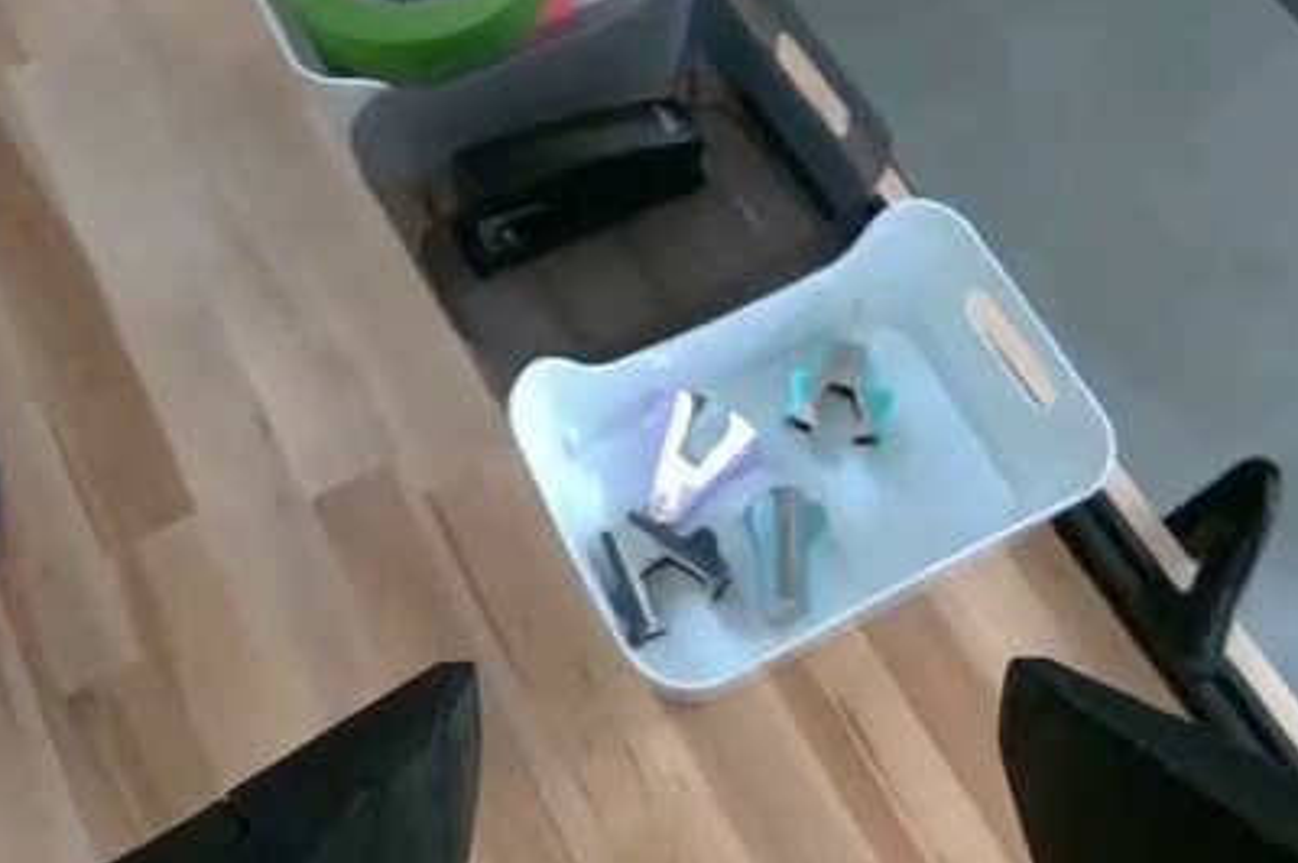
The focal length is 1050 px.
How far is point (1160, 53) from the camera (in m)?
1.662
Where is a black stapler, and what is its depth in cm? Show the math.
Pixel: (556, 180)
Edge pixels: (457, 218), (700, 137)
Span in pixels = sqrt((700 - 457)^2 + (218 - 137)^2) = 256 px
Real span ≈ 11.8 cm
Distance from the camera = focal length * real span / span in pixels = 1050 * 11.8 / 256 = 48.4 cm
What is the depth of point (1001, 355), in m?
0.425
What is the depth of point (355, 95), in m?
0.439
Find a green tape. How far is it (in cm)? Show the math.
Pixel: (426, 37)
Edge pixels: (283, 9), (540, 9)
Span in pixels = 540 - 283 = 257 px
Real span ≈ 11.4 cm
Distance from the camera = focal length * real span / span in pixels = 1050 * 11.4 / 257 = 46.6 cm
